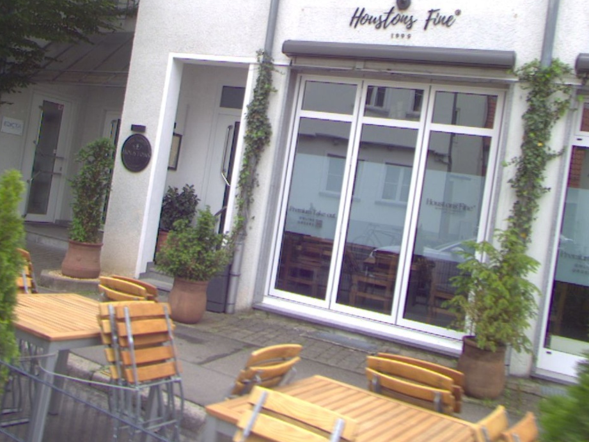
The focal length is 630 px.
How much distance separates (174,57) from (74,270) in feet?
9.30

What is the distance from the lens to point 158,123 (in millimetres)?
7969

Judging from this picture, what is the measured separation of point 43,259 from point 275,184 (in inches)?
149

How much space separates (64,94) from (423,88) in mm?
7041

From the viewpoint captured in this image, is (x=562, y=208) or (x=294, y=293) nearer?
(x=562, y=208)

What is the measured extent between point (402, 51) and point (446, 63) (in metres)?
0.46

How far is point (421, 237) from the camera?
275 inches

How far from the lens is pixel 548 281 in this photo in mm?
6236

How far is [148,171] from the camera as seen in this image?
26.2 feet

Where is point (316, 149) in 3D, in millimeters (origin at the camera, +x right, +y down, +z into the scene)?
(485, -1539, 14157)

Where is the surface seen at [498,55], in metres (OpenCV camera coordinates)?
(1.98, -1.55, 6.15)

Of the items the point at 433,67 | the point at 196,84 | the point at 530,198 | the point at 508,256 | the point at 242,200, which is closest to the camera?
the point at 508,256

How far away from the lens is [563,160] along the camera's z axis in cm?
624

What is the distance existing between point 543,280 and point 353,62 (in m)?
2.93

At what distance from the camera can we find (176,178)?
9062 millimetres

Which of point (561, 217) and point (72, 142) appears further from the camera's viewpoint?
point (72, 142)

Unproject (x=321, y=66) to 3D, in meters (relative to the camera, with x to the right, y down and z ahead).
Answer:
(0.31, -1.69, 7.12)

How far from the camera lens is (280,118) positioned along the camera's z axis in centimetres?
737

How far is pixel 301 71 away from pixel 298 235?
2.17 meters

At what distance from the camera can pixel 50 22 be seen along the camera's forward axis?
814 cm

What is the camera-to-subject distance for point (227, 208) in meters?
8.62

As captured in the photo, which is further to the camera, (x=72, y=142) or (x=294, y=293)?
(x=72, y=142)

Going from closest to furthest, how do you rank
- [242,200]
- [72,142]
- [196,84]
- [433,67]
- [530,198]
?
1. [530,198]
2. [433,67]
3. [242,200]
4. [196,84]
5. [72,142]
